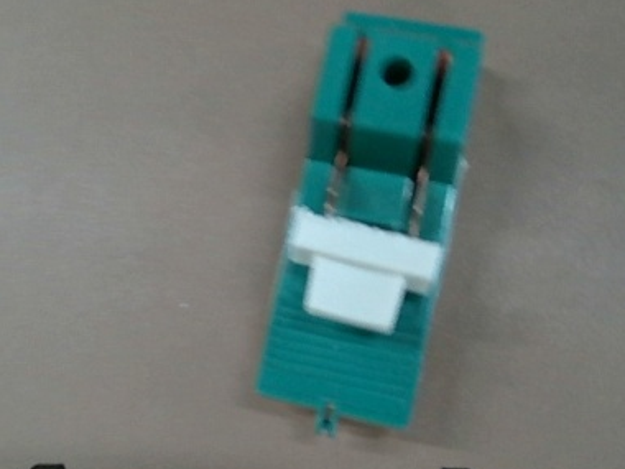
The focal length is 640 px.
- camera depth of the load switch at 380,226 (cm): 17.6
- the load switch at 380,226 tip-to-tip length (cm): 11.4
